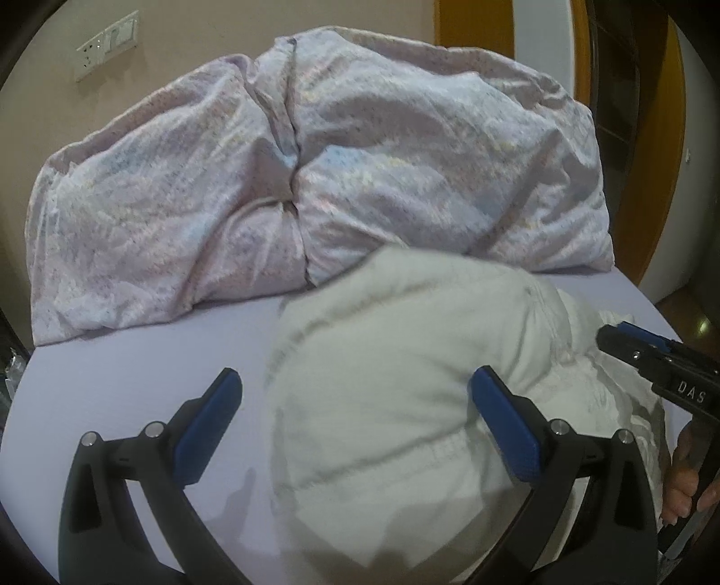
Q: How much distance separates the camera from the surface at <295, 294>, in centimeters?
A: 34.0 centimeters.
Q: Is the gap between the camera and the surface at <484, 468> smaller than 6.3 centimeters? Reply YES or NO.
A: NO.
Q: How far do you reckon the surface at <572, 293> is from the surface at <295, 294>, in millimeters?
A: 404 millimeters.
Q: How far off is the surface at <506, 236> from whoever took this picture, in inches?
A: 13.6 inches.
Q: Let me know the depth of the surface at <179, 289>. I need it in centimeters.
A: 28.6 centimeters.
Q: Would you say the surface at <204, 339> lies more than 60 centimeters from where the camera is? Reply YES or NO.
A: NO.
